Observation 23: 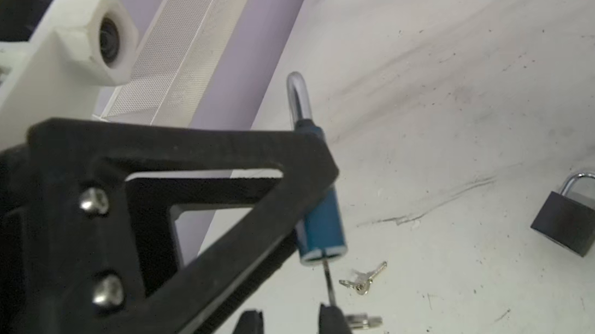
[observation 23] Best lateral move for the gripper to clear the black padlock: left.
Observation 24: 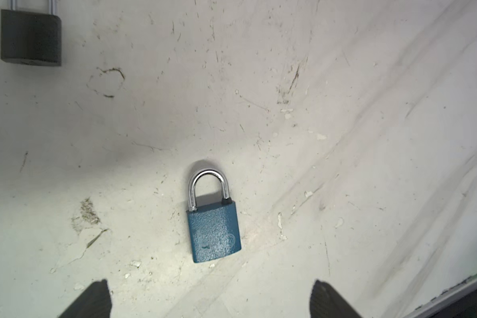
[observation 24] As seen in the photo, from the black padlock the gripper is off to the right.
